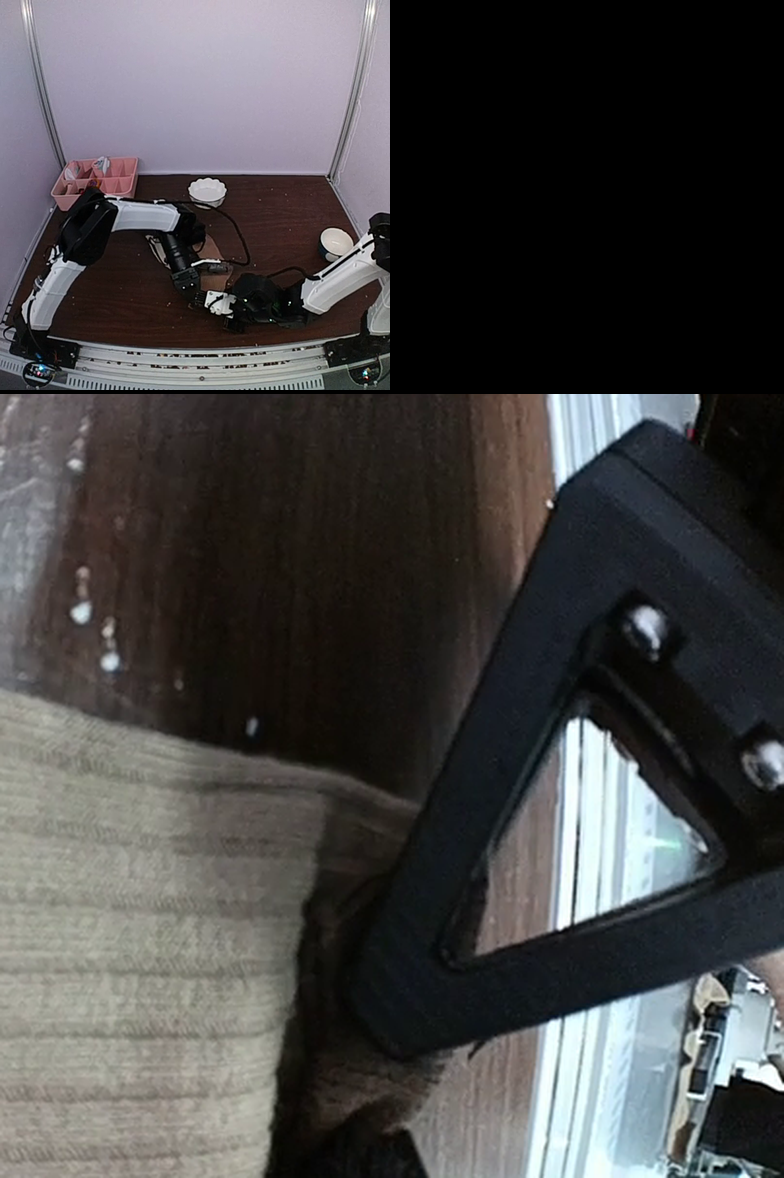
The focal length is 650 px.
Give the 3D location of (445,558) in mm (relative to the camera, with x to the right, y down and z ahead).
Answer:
(11, -45, 124)

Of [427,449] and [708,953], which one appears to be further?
[427,449]

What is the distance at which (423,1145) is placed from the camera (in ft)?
0.413

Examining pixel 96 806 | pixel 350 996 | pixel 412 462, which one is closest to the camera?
pixel 96 806

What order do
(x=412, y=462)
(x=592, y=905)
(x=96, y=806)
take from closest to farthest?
(x=96, y=806), (x=412, y=462), (x=592, y=905)

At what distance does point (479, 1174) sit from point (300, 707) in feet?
0.456

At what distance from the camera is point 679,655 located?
74mm

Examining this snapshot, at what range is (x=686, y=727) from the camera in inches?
3.09

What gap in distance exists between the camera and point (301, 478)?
0.088 meters

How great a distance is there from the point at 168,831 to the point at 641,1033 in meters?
0.310

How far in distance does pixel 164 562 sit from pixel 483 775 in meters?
0.047

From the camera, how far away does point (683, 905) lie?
7.4 centimetres

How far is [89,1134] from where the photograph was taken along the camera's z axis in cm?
6.2

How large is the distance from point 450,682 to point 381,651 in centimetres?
2.5

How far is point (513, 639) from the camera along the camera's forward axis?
0.080m

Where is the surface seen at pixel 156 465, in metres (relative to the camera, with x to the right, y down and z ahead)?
(-0.027, -0.038, 0.066)

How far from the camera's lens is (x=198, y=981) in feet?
0.247

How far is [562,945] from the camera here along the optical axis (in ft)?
0.264

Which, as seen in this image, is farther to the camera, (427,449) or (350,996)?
(427,449)

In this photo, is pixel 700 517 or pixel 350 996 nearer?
pixel 700 517

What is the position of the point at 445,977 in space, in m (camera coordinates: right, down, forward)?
(0.007, 0.026, 0.086)

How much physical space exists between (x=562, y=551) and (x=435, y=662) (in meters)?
0.048

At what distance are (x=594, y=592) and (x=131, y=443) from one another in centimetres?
5.7
